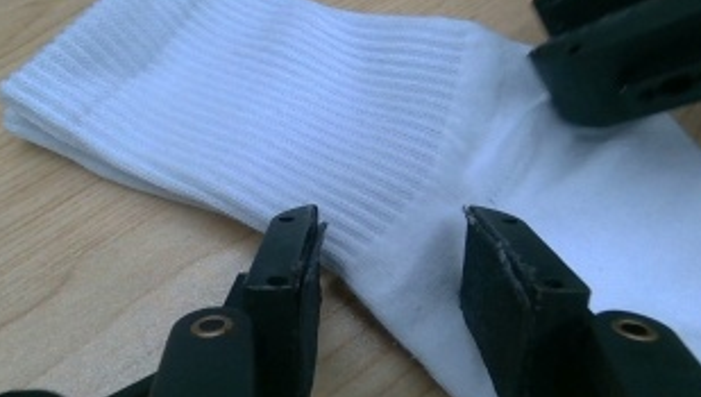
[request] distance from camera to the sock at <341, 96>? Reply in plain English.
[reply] About 11.8 cm.
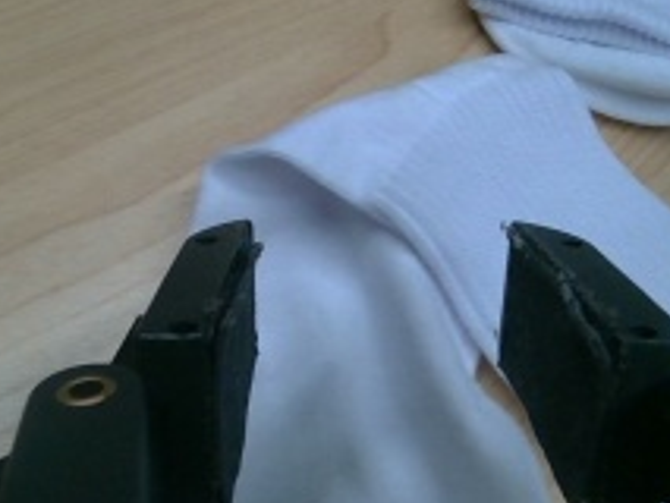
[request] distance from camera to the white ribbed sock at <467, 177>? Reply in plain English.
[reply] About 15.4 cm.
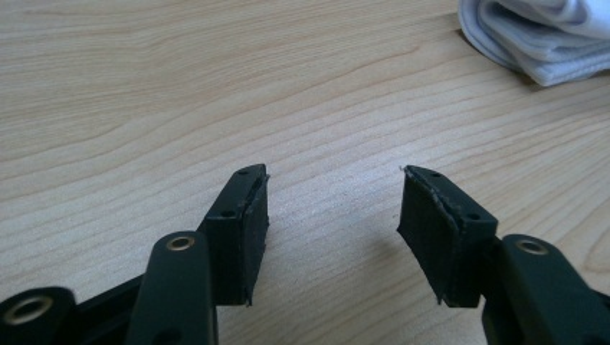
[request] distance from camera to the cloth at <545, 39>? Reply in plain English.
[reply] About 14.7 cm.
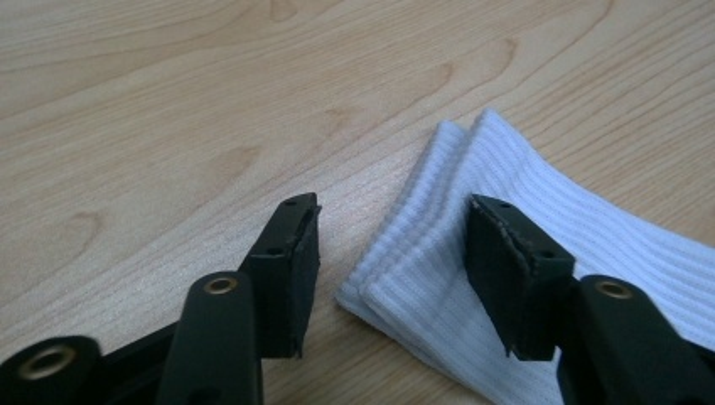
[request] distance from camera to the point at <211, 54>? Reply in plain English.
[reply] About 13.9 cm.
